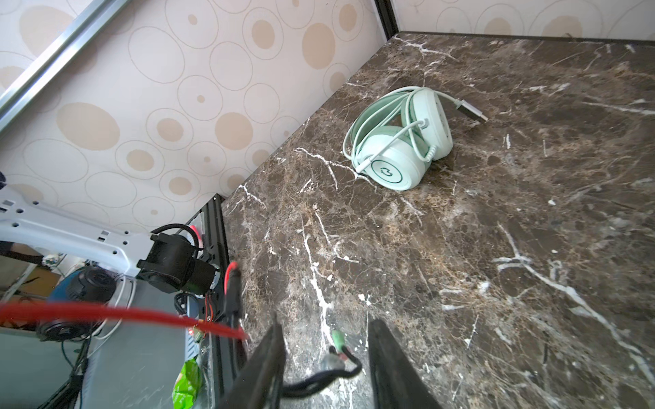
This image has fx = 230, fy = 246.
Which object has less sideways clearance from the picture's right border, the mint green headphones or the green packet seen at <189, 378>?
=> The mint green headphones.
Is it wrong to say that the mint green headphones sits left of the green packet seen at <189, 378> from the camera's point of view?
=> Yes.
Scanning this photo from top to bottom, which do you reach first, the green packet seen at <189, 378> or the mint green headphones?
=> The mint green headphones.
